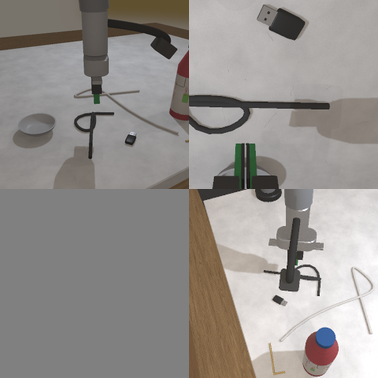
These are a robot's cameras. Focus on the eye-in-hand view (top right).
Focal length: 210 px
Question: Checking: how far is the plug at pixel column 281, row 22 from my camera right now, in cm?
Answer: Around 16.1 centimetres.

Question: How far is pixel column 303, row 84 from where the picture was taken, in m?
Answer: Around 0.205 metres.

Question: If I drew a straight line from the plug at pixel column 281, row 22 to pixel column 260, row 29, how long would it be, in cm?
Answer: Around 1.9 centimetres.

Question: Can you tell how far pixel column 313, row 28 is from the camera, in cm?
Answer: Around 17.6 centimetres.

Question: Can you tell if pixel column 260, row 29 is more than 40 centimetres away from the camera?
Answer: No.

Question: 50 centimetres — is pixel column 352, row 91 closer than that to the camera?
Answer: Yes.

